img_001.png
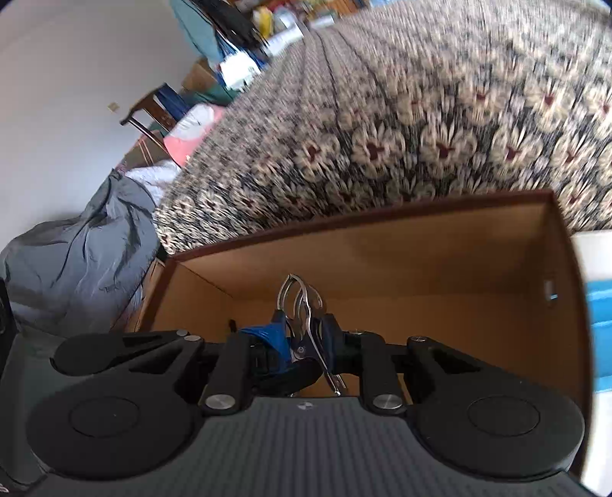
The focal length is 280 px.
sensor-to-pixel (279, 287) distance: 27.1 cm
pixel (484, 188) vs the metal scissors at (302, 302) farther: Pixel (484, 188)
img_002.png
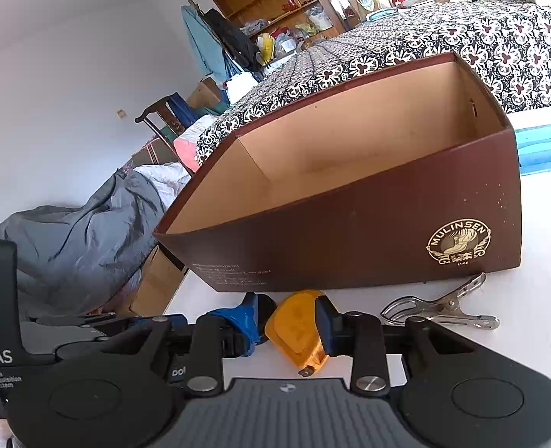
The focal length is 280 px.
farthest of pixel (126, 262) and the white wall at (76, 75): The white wall at (76, 75)
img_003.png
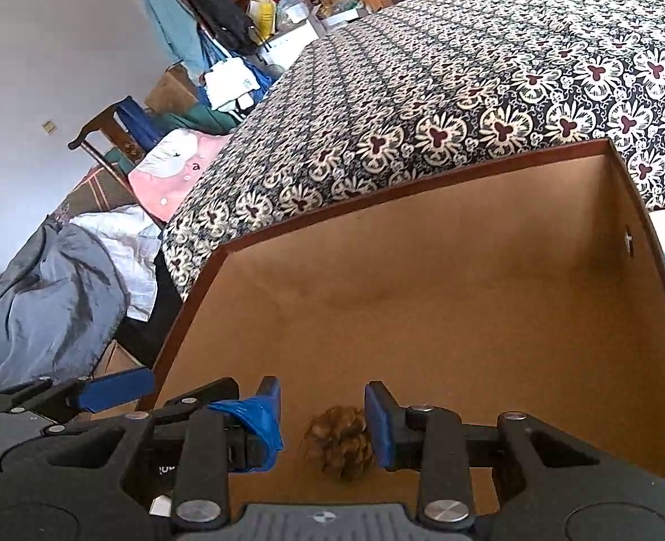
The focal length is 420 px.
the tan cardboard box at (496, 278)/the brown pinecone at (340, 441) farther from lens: The tan cardboard box
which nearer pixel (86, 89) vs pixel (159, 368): Pixel (159, 368)
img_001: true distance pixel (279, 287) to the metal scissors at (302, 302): 12.5 cm
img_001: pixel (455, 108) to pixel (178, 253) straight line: 26.4 cm
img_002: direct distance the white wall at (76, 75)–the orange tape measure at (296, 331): 290.1 cm
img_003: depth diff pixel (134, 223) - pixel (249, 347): 117.6 cm
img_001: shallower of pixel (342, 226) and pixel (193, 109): Pixel (342, 226)
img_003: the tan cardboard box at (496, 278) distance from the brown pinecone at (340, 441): 16.9 cm
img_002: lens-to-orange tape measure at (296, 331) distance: 20.6 cm
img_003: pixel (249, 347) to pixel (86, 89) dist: 283.4 cm
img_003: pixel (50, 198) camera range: 202.7 cm
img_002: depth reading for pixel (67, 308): 102.4 cm
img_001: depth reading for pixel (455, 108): 15.6 cm
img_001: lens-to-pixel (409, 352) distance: 8.4 cm
